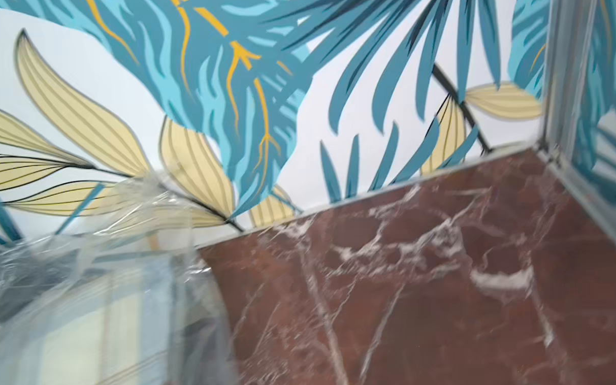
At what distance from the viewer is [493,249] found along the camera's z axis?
0.396 meters

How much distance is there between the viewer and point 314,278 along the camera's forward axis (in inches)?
18.38

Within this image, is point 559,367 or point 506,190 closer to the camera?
point 559,367

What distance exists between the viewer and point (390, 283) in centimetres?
41.7

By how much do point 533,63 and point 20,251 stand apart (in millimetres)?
856

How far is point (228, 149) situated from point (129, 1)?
7.74 inches

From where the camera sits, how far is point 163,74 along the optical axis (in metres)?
0.468

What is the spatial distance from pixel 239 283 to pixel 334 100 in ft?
0.927

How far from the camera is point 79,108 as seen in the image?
0.496 meters

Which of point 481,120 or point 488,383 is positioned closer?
point 488,383

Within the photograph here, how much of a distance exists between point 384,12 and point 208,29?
0.214 meters

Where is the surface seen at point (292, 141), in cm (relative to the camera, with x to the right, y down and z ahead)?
(-1.9, -7.0, 52.4)

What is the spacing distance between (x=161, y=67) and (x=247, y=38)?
0.380 ft

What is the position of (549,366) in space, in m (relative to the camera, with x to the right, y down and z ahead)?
(0.227, 0.153, 0.291)

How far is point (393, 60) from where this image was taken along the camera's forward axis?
17.94 inches

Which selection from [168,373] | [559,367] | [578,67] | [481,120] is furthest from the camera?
[481,120]

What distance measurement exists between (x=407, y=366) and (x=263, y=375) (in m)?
0.166

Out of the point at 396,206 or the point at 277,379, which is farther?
the point at 396,206

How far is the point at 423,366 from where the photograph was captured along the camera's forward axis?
334 mm

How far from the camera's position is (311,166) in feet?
1.805

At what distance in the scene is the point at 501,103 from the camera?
1.598 ft

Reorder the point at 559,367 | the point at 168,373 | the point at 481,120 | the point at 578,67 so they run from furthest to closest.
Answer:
the point at 481,120 → the point at 578,67 → the point at 168,373 → the point at 559,367

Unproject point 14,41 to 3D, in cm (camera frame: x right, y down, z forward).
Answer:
(-33.7, -16.2, 44.8)
